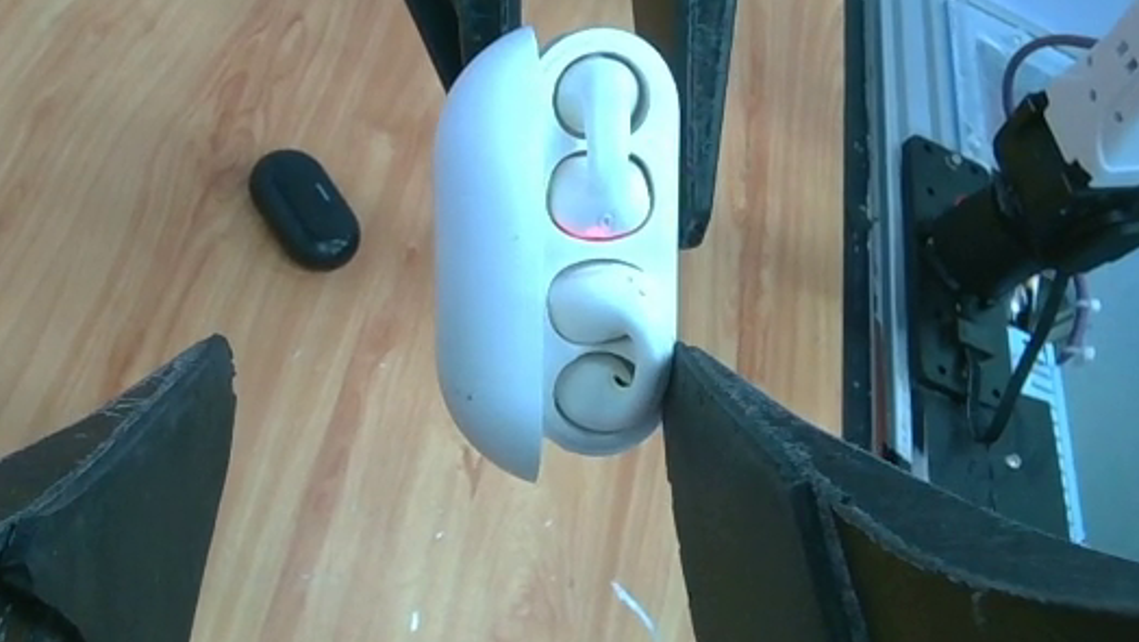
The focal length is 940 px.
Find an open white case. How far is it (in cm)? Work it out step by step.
Position in the image: (490, 266)
Edge pixels: (557, 40), (557, 445)
Span in the image = 445 - 40 = 405 px
Physical span ≈ 5.9 cm
Depth = focal length × physical span / span in the image = 940 × 5.9 / 405 = 13.7 cm
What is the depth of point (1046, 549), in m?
0.08
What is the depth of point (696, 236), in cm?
15.4
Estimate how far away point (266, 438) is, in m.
0.41
